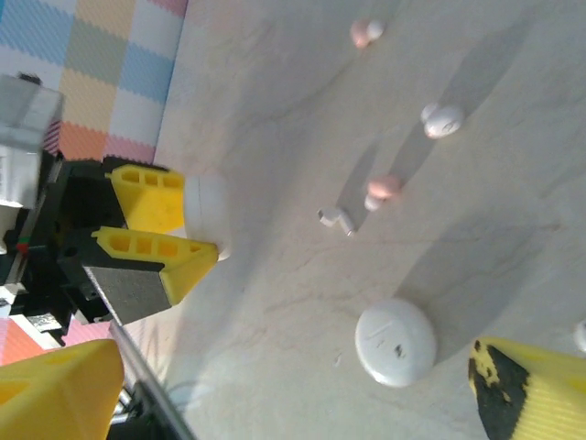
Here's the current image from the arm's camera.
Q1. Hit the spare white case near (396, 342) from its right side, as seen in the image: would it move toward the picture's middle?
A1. yes

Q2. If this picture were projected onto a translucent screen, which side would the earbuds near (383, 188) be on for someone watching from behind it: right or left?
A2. left

